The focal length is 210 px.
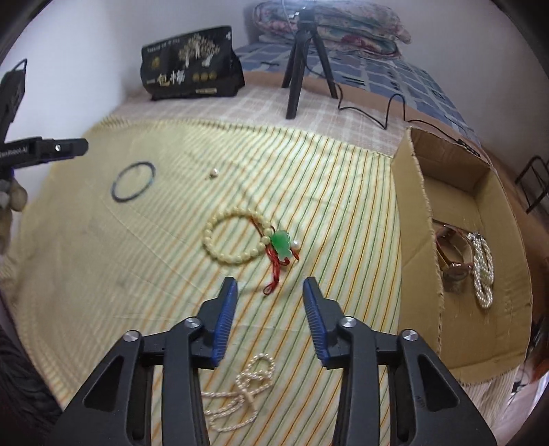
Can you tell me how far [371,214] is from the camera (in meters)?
0.199

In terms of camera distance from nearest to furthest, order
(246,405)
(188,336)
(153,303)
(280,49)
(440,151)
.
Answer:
(188,336)
(246,405)
(153,303)
(440,151)
(280,49)

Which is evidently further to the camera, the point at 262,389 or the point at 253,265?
the point at 253,265

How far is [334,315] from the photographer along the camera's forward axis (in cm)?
8.4

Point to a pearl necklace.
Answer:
[240,391]

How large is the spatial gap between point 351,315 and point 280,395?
0.086 m

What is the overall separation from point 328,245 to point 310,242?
1.6 cm

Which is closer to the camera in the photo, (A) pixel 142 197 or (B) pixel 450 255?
(B) pixel 450 255

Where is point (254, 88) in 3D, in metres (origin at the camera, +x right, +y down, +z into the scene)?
(-0.032, -0.289, 0.367)

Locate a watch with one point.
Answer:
(452,264)

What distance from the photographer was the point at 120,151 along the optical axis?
10.78 inches

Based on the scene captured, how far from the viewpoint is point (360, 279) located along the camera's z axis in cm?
16.6

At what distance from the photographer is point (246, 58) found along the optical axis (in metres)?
0.574

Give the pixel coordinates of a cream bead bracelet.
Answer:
[233,240]

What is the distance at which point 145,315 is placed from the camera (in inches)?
6.04

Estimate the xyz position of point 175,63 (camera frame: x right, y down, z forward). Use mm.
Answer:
(-196, -341, 304)

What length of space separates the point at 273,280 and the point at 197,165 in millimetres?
172

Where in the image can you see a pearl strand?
(484, 268)

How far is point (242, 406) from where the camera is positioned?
11.8 centimetres

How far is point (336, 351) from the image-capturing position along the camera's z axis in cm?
6.7

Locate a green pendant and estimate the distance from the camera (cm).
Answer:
(281, 244), 17.9 cm

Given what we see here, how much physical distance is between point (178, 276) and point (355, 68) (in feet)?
2.656

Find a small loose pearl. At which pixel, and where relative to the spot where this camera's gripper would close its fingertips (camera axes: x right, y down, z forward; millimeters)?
(214, 173), offset (-66, -100, 104)
